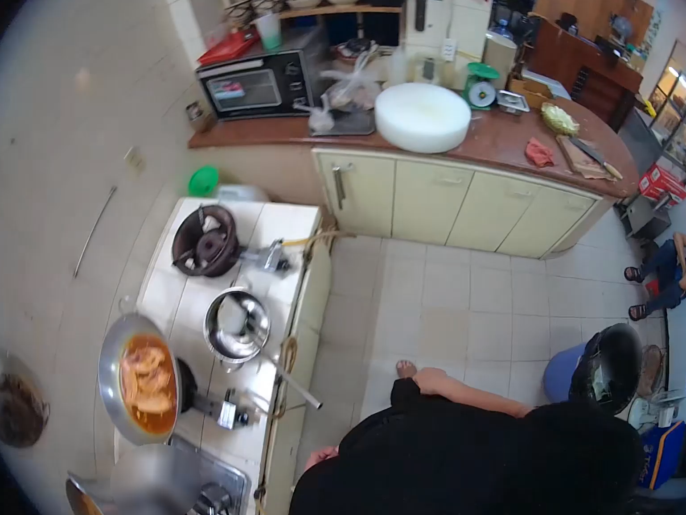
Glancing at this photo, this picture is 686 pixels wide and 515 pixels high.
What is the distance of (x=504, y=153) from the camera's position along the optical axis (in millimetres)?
963

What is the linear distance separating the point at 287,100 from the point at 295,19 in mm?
408

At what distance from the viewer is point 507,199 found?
112.0 cm

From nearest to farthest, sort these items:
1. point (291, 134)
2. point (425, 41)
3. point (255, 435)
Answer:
point (255, 435) < point (425, 41) < point (291, 134)

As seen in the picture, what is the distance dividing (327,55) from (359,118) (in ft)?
1.198

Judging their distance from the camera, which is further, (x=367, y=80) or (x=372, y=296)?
(x=372, y=296)

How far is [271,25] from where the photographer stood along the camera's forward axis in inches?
31.04

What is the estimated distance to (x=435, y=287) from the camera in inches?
61.67

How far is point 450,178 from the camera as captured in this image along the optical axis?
3.582 feet

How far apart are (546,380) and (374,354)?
104.2 centimetres

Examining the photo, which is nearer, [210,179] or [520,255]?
[210,179]

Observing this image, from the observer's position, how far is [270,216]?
1.078 meters

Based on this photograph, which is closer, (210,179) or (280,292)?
(280,292)

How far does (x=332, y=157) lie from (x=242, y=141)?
0.486 metres

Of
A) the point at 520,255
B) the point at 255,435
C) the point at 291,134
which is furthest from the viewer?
the point at 520,255

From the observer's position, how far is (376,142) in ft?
3.446

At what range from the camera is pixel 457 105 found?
89.7 cm

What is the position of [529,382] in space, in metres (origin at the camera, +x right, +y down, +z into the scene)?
(1.060, 0.750, 1.197)

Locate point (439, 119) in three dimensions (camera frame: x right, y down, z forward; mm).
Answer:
(365, -534, 916)

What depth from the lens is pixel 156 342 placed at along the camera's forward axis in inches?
28.66

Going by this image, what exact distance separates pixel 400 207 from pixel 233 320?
99.1 cm

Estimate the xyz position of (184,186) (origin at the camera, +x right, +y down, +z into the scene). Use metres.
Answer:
(-0.867, -0.365, 1.266)

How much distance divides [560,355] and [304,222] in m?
1.507
